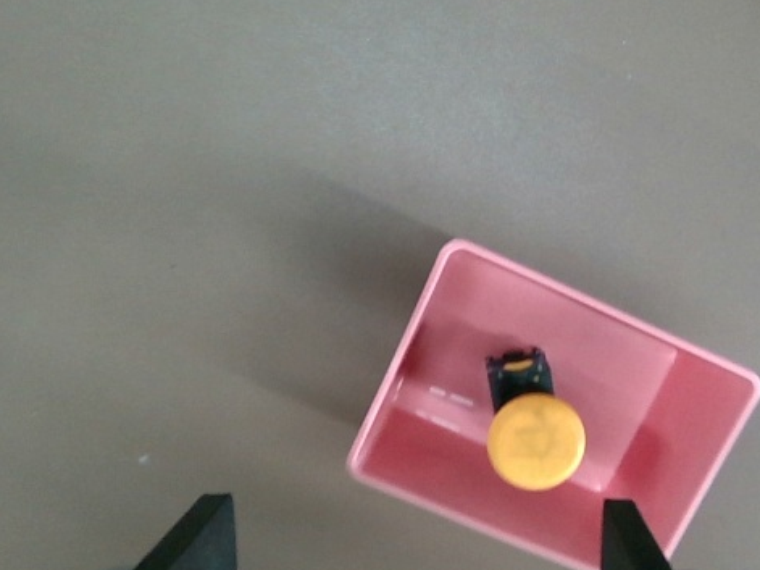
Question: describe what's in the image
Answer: A pink rectangular bin holding a round yellow object and a small dark patterned item sits on a plain grey surface, with dark gripper fingers at the bottom edge.

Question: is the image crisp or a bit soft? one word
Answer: Soft

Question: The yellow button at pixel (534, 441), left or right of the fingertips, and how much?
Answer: right 3.9 cm

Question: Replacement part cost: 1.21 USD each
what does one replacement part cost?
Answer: One replacement part costs 1.21 USD.

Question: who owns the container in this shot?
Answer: Can't tell from the photo.

